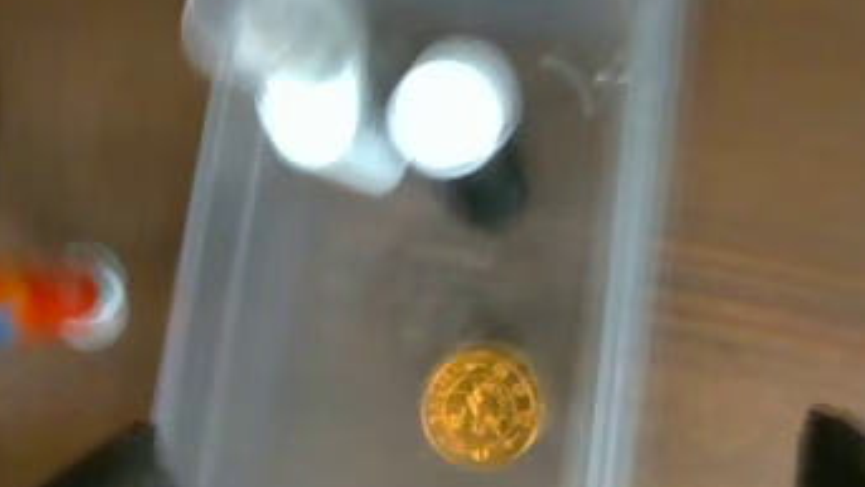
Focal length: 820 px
Pick the nearer of the gold-lidded jar and the container seen at 341,283. The gold-lidded jar.
What gripper opening do I need for the gold-lidded jar? 40 mm.
